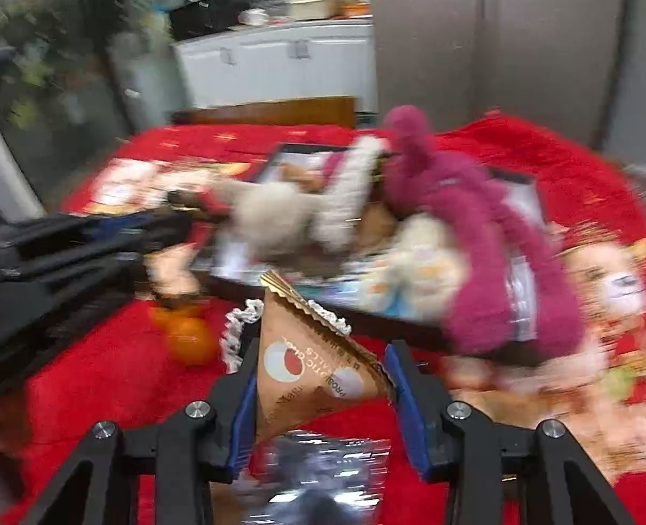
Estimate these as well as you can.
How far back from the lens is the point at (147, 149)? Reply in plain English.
The distance from the camera to the point at (147, 149) is 54.6 centimetres.

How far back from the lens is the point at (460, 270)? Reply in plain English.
The distance from the camera to the point at (460, 270) is 20.6 centimetres.

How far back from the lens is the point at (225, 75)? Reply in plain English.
The distance from the camera to the point at (225, 75) is 171.6 centimetres.

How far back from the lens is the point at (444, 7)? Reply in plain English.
The distance from the camera to the point at (444, 7) is 78.7 centimetres.

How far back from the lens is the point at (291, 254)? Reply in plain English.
The distance from the camera to the point at (291, 254) is 28.1 centimetres.

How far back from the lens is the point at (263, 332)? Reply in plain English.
The distance from the camera to the point at (263, 332) is 10.0 centimetres.

